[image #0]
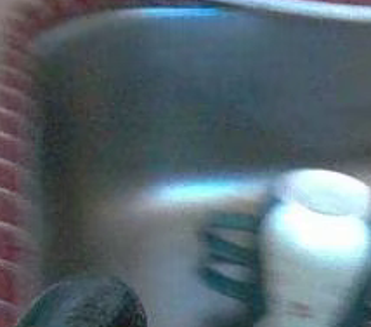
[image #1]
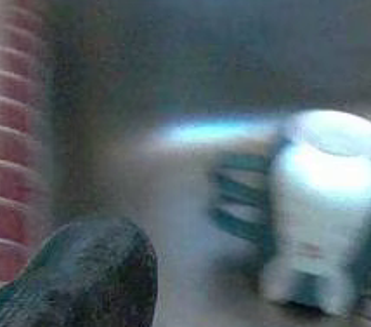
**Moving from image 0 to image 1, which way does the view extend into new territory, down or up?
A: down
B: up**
A: down

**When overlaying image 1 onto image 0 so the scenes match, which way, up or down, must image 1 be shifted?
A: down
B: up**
A: down

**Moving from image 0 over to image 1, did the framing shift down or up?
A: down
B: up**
A: down

